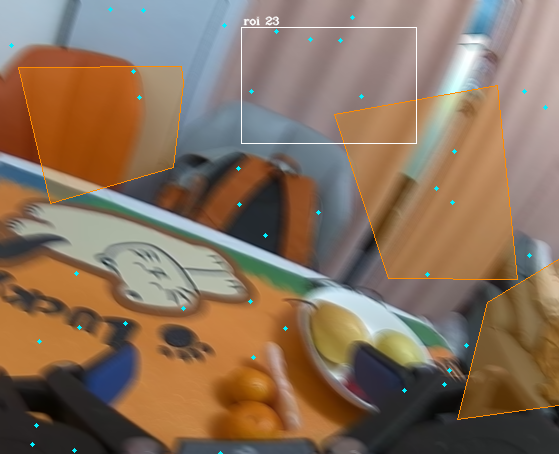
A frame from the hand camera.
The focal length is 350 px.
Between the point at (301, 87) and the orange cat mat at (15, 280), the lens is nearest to the orange cat mat at (15, 280).
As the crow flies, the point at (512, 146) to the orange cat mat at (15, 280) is 203 cm.
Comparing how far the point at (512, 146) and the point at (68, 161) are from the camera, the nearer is the point at (68, 161).
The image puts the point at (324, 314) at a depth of 38 cm.
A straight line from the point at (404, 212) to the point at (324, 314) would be 145 cm long.
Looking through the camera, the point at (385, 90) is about 145 cm away.
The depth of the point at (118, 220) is 45 cm.
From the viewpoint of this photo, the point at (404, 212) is 169 cm away.
